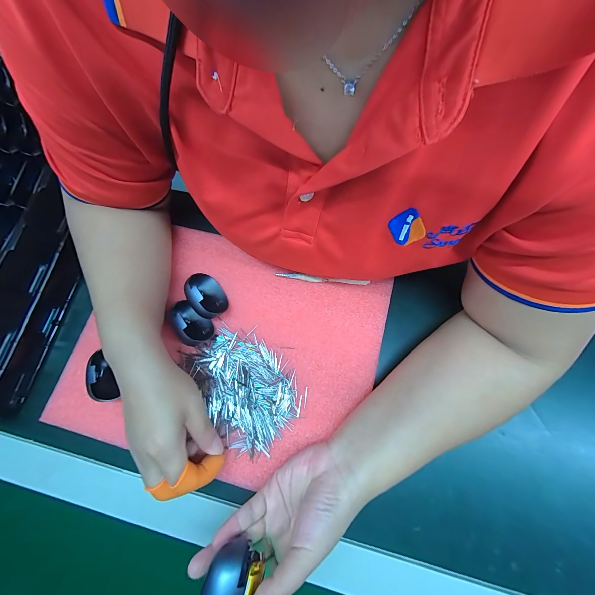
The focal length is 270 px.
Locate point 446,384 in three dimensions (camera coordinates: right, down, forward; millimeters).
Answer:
(131, 76, 236)

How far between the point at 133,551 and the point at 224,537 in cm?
147.9

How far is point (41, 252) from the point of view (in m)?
0.309

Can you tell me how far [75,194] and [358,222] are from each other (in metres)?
0.286

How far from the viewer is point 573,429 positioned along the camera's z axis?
0.926 ft

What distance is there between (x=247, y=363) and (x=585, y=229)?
0.949 ft

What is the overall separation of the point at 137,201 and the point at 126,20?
0.168 m

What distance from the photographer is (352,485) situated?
0.740 feet

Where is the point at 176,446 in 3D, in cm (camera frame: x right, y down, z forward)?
(-10.5, 12.9, 23.2)

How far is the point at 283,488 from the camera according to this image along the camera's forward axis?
0.819ft

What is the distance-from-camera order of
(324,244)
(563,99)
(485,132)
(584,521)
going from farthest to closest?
(584,521) > (324,244) > (485,132) > (563,99)

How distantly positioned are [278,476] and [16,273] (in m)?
0.348

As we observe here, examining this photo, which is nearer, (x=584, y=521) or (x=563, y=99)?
(x=563, y=99)

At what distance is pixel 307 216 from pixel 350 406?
201 mm

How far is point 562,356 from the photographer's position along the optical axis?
8.94 inches

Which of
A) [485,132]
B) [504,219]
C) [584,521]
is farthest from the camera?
[584,521]

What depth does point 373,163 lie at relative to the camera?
6.23 inches

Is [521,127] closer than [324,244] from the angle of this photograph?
Yes

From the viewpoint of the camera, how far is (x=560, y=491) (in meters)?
0.271

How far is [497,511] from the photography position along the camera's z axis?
267 mm

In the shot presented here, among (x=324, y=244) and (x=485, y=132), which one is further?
(x=324, y=244)

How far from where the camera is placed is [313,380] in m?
0.297

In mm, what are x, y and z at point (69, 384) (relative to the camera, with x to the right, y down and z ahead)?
(-260, 99, 307)
